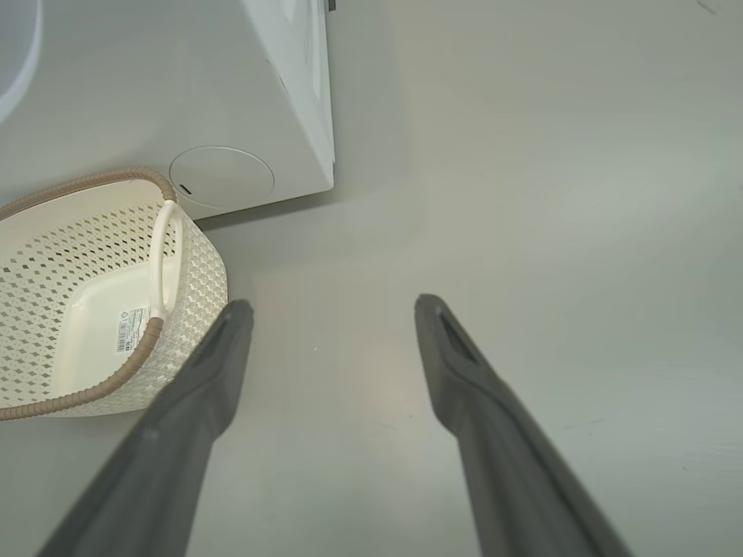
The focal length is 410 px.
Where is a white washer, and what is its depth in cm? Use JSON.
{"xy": [136, 83], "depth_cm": 34.0}
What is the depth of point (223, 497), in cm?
41.7
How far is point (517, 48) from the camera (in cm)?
54.6
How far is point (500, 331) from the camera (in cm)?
40.9
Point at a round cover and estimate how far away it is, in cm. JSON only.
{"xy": [220, 176], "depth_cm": 45.5}
